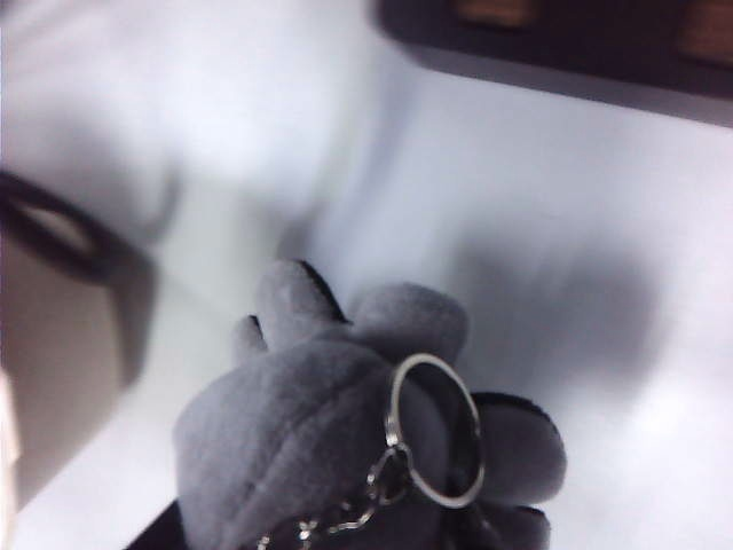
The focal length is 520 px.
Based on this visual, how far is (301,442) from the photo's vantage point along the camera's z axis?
0.241 feet

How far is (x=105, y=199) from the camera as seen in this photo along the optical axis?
186 mm

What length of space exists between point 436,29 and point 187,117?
0.308 ft

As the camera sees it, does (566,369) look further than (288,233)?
No

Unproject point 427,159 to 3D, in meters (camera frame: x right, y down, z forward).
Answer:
(0.015, -0.032, 0.146)

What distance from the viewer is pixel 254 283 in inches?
6.79

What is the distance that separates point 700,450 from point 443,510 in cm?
9.3

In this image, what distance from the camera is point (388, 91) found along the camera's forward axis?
0.477 feet

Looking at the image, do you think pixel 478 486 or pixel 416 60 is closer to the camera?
pixel 478 486

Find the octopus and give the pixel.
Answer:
(333, 448)

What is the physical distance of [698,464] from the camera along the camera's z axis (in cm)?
13.8

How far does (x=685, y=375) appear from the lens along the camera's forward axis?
135 mm

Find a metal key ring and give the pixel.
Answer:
(435,430)

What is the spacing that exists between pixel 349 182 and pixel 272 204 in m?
0.03

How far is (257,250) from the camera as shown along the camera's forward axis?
170 mm

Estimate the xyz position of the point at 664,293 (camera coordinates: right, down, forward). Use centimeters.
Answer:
(7.4, 0.5, 13.3)

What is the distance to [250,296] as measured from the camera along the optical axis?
0.17 meters

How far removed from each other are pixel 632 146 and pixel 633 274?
0.03 metres

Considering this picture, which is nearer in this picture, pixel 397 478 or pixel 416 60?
pixel 397 478
